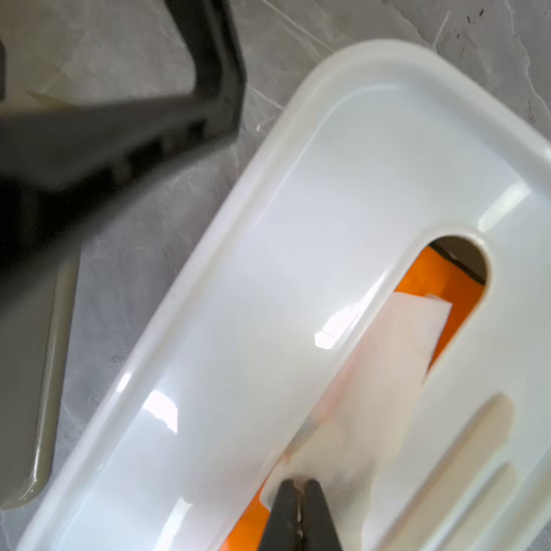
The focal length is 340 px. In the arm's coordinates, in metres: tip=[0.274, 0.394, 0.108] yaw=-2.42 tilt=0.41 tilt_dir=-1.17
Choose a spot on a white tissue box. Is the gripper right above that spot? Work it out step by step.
White tissue box: at (323, 208)
Spot straight below the gripper: (271, 385)
Error right in the picture ≈ 0.009 m
Error up in the picture ≈ 0.076 m
Picture right, in the arm's axes = (cos(yaw), sin(yaw)) = (cos(-2.42), sin(-2.42)) = (-0.751, -0.661)
Picture up, in the arm's axes = (-sin(yaw), cos(yaw)) = (0.661, -0.751)
Move = error right × picture right + error up × picture up = 0.009 × (-0.751, -0.661) + 0.076 × (0.661, -0.751) = (0.043, -0.063) m
New position = tip + move = (0.274, 0.394) + (0.043, -0.063) = (0.317, 0.331) m
Length of the move = √(0.043² + (-0.063)²) = 0.076 m
Lined up (within 0.02 m)? 0.076 ≥ 0.02, so no
